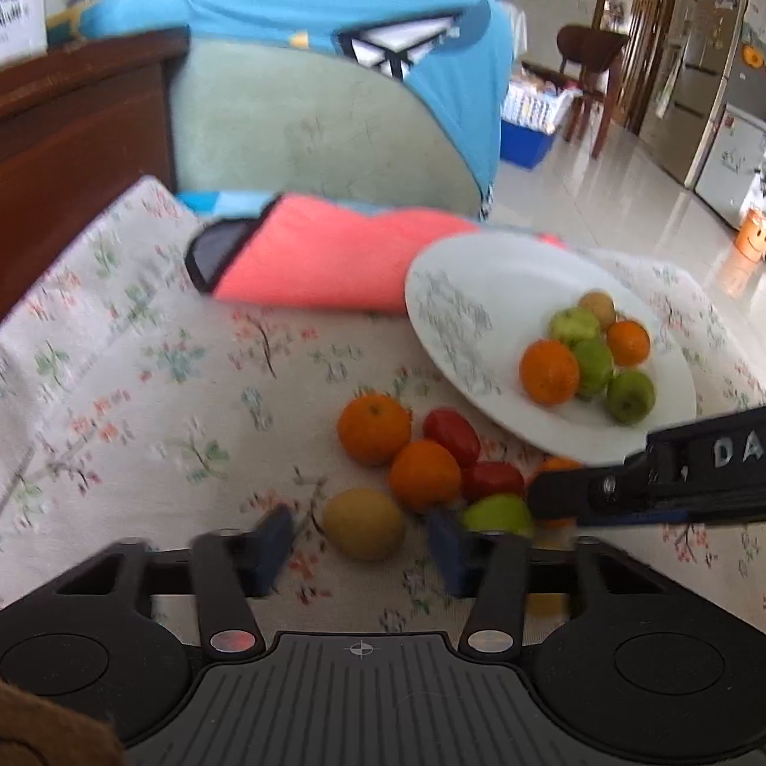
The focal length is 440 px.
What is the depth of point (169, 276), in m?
0.285
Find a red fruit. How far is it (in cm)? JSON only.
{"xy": [445, 426], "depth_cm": 19.2}
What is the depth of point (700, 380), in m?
0.266
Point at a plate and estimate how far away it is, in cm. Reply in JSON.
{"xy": [481, 296], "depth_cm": 27.0}
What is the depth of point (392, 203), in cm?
39.7
